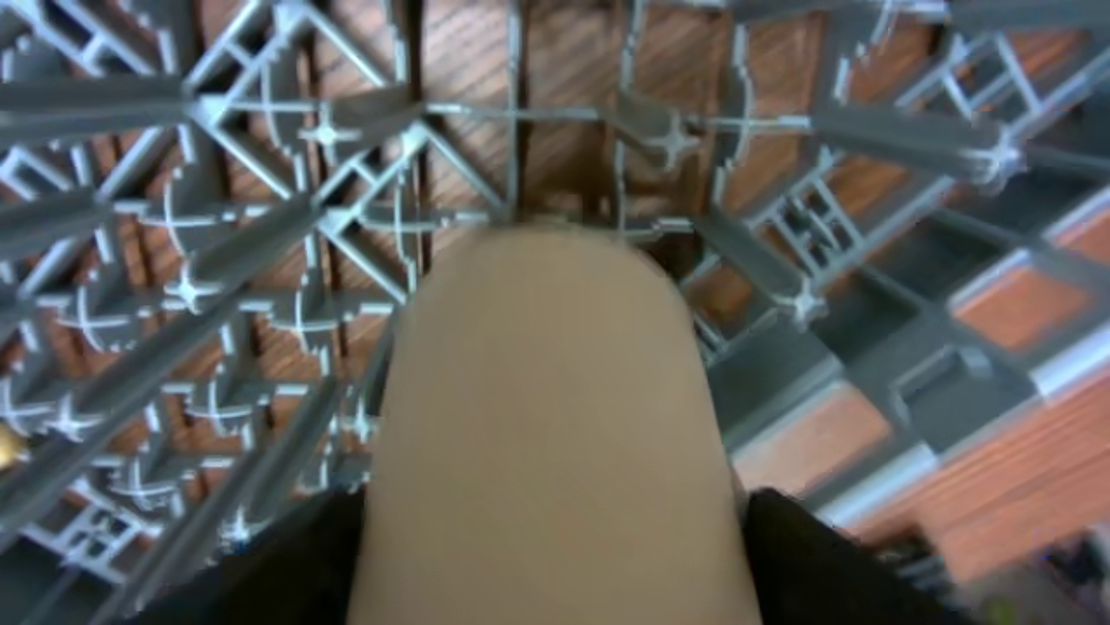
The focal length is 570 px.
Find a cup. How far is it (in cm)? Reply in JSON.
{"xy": [547, 417], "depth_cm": 7.4}
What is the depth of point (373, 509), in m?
0.080
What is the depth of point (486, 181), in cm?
20.2
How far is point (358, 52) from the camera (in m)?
0.181
